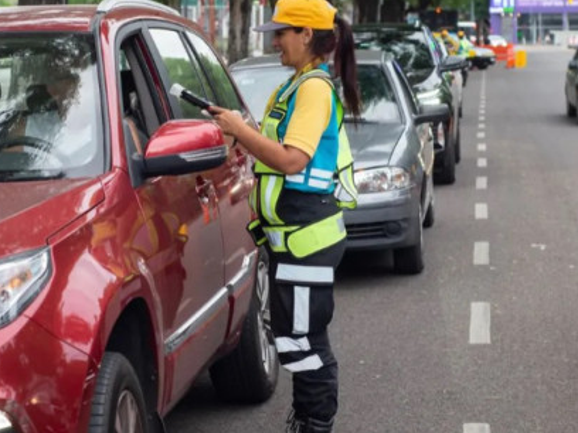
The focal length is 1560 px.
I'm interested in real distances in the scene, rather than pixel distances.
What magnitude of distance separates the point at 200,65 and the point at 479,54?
45402mm

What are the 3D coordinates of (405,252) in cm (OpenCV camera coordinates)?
(81, 25, 1086)

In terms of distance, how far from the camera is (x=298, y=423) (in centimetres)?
597

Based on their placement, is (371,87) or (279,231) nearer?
(279,231)

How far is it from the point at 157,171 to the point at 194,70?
163 centimetres

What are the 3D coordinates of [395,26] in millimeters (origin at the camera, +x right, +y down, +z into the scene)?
(1319, -2355, 19370)

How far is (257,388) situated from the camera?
7037 mm

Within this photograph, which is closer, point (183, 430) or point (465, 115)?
point (183, 430)

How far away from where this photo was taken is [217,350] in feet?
19.8

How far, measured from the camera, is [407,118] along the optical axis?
38.6ft

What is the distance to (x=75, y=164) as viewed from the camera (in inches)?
191

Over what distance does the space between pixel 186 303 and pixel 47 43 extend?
3.36ft

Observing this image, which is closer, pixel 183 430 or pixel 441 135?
pixel 183 430

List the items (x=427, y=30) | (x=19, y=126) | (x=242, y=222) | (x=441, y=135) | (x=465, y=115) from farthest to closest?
(x=465, y=115), (x=427, y=30), (x=441, y=135), (x=242, y=222), (x=19, y=126)

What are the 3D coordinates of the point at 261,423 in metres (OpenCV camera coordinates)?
(-0.12, 0.91, 6.82)

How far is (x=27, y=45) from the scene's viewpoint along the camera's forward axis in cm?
536

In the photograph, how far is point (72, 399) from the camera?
13.1 feet

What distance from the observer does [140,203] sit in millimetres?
4898

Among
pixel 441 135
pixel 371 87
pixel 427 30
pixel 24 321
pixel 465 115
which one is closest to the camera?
pixel 24 321

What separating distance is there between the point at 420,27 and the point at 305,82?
14.1 meters

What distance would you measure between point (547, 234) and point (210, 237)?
7.60 metres

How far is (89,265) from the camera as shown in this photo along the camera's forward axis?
14.0 feet

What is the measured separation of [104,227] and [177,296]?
2.33ft
